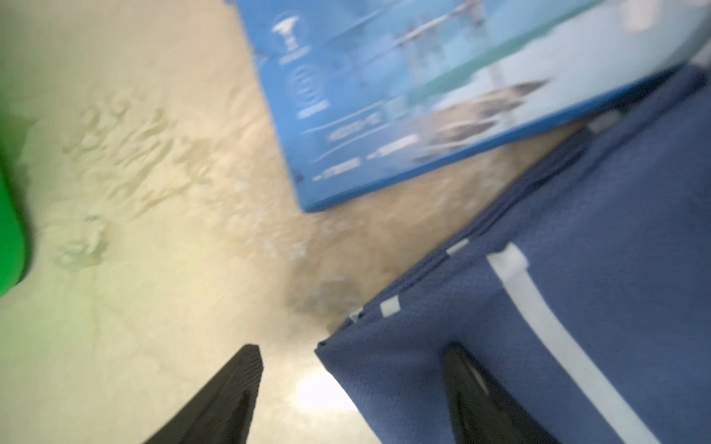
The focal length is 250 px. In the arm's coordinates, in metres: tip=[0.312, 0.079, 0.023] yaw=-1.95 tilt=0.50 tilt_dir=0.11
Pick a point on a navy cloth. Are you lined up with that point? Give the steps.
Navy cloth: pixel (577, 269)
Where the gripper would land: (355, 356)
Offset right in the image ~ 0.076 m
Offset up in the image ~ 0.036 m
Image right, in the arm's axes = (cos(yaw), sin(yaw)) = (cos(-1.95), sin(-1.95)) = (-0.370, -0.929)
Image up, in the arm's axes = (-sin(yaw), cos(yaw)) = (0.929, -0.370)
Move = offset right * image right + offset up * image up = 0.076 * (-0.370, -0.929) + 0.036 * (0.929, -0.370) = (0.005, -0.084) m
Target = tip + move = (0.312, 0.079) + (0.005, -0.084) = (0.317, -0.005) m
Length of the move = sqrt(0.005**2 + (-0.084)**2) = 0.084 m
Lined up (within 0.02 m)? 0.084 >= 0.02, so no
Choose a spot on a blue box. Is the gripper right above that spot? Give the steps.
Blue box: pixel (385, 96)
Where the gripper would land: (355, 356)
Offset right in the image ~ 0.012 m
Offset up in the image ~ 0.089 m
Image right, in the arm's axes = (cos(yaw), sin(yaw)) = (cos(-1.95), sin(-1.95)) = (-0.370, -0.929)
Image up, in the arm's axes = (-sin(yaw), cos(yaw)) = (0.929, -0.370)
Move = offset right * image right + offset up * image up = 0.012 * (-0.370, -0.929) + 0.089 * (0.929, -0.370) = (0.078, -0.044) m
Target = tip + move = (0.312, 0.079) + (0.078, -0.044) = (0.390, 0.035) m
Length of the move = sqrt(0.078**2 + (-0.044)**2) = 0.090 m
Lined up (within 0.02 m)? 0.090 >= 0.02, so no
